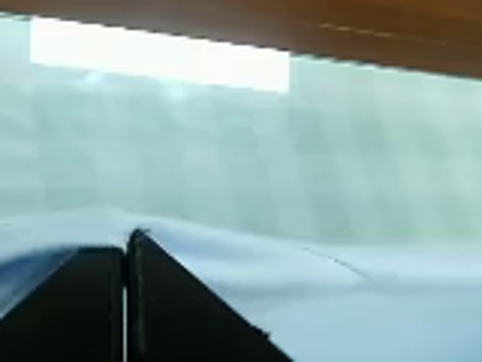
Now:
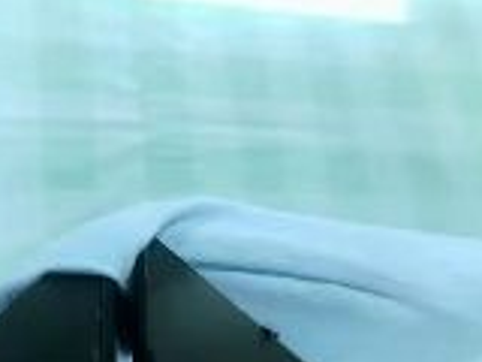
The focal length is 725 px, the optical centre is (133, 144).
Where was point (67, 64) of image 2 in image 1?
out of view
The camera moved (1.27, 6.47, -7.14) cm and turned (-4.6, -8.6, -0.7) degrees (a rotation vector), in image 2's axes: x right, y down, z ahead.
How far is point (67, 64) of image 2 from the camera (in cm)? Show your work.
Same point in image 1: out of view, so can't triangulate
Depth by eye ≈ 54.2 cm
